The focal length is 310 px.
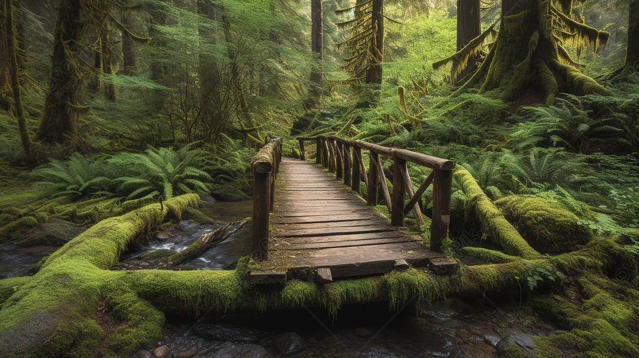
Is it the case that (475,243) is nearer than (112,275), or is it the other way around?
(112,275)

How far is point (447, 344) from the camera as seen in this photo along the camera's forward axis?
2.92 meters

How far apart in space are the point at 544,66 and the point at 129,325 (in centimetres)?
998

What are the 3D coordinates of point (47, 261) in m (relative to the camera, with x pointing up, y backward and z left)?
(-0.93, -3.59, 3.09)

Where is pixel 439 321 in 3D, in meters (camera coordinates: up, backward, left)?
(-1.53, -3.31, -1.28)

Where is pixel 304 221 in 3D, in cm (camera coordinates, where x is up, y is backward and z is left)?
(-61, -445, 21)

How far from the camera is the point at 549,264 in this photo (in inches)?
133

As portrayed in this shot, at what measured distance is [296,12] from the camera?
68.5ft

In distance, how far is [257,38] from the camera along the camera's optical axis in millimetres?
9907

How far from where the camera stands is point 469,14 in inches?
411

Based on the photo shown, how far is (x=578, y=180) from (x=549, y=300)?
8.66 ft

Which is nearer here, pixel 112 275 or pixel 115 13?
pixel 112 275

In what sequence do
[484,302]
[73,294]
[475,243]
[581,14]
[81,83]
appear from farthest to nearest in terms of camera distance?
[581,14]
[81,83]
[475,243]
[484,302]
[73,294]

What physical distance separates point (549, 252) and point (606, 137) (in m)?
3.80

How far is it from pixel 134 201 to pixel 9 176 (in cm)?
443

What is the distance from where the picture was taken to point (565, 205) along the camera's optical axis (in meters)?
4.11

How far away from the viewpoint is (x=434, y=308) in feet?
11.7

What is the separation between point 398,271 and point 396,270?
24 mm

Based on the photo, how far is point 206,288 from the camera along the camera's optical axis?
3.03 meters

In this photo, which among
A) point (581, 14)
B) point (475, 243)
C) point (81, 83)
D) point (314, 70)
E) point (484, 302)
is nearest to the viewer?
point (484, 302)

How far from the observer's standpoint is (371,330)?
125 inches

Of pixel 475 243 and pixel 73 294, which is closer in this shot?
pixel 73 294

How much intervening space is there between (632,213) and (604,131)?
3.04 m
